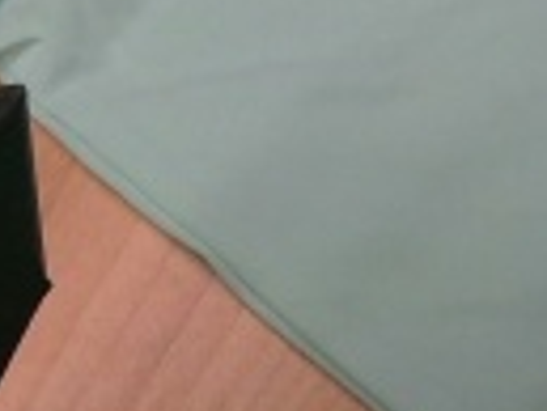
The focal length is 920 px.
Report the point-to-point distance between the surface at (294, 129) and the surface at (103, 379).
The surface at (294, 129) and the surface at (103, 379) sit about 2.5in from each other.

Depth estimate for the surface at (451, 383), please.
Measured from the camera, the surface at (451, 383) is 6.4in away.

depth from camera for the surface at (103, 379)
The distance between the camera and the surface at (103, 379) comes out to 7.1in.

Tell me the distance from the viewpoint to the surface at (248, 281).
By my estimate, the surface at (248, 281) is 7.2in from the camera.

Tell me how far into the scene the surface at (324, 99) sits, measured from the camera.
From where the picture was taken, the surface at (324, 99) is about 7.7in away.

